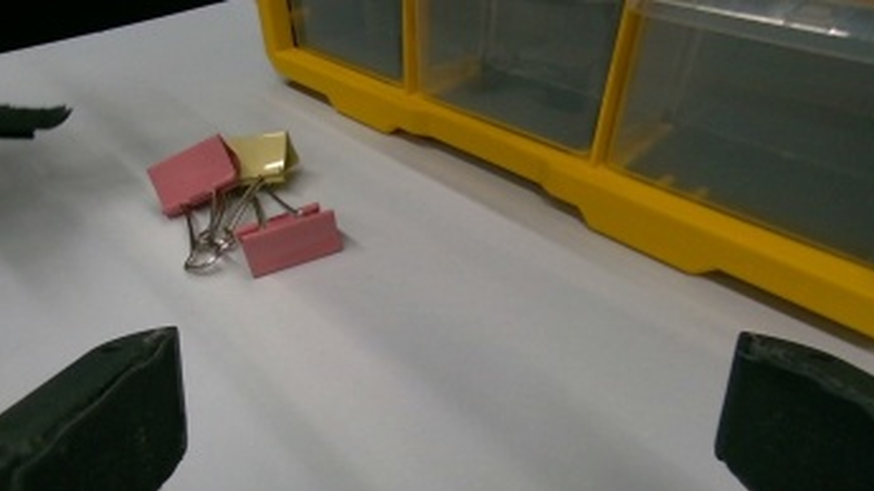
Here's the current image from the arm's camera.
In the real world, how wide is the pink clip near (295, 236)?
A: 1.1 centimetres
B: 2.2 centimetres
B
Camera distance of the yellow organizer?
A: 93.6 centimetres
B: 43.7 centimetres
C: 20.4 centimetres
C
Using depth, how far is the pink clip near (295, 236) from the yellow organizer near (718, 120)?
A: 17.2 centimetres
B: 34.8 centimetres
A
What size is the pink clip near (295, 236) along its longest edge?
A: 1.8 centimetres
B: 4.1 centimetres
C: 2.7 centimetres
B
